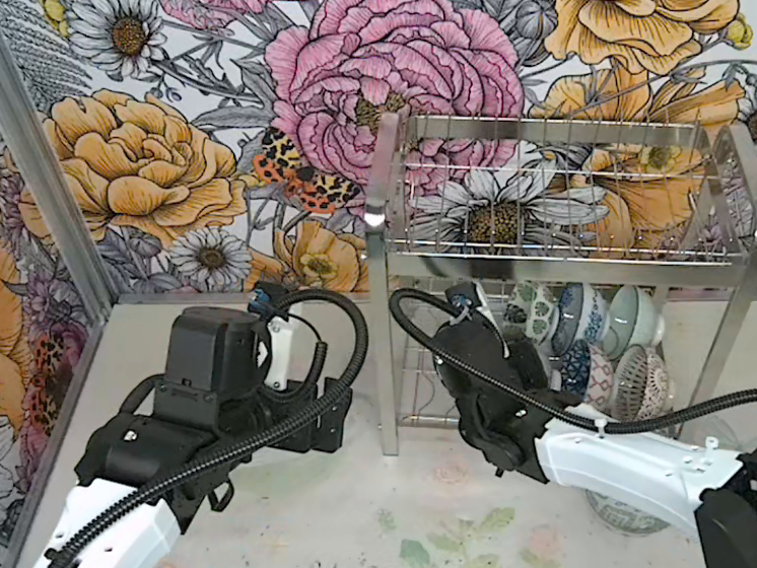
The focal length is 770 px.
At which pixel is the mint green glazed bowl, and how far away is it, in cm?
(633, 317), 105.2 cm
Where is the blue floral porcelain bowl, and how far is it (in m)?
(595, 307), 1.054 m
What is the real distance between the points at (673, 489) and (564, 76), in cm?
62.0
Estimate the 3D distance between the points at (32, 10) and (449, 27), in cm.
49.0
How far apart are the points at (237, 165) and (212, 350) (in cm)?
60.5
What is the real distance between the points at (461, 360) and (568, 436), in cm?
13.3
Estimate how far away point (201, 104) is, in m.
1.002
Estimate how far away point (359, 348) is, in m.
0.580
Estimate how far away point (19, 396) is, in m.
1.031
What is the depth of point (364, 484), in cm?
101.3
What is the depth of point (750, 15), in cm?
93.1
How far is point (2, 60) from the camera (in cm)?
93.3
